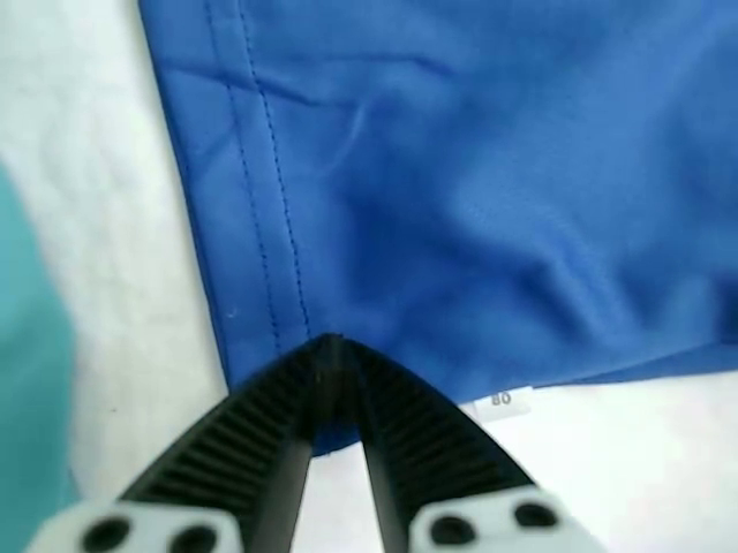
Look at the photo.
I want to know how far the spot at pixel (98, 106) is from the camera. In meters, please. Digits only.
0.127
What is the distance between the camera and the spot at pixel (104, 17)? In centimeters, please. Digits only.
12.5
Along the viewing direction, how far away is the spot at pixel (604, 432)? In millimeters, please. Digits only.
127
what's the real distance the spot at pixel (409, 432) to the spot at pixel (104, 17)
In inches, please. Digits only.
4.7
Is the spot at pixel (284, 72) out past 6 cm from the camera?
yes
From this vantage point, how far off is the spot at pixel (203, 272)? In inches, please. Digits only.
5.0
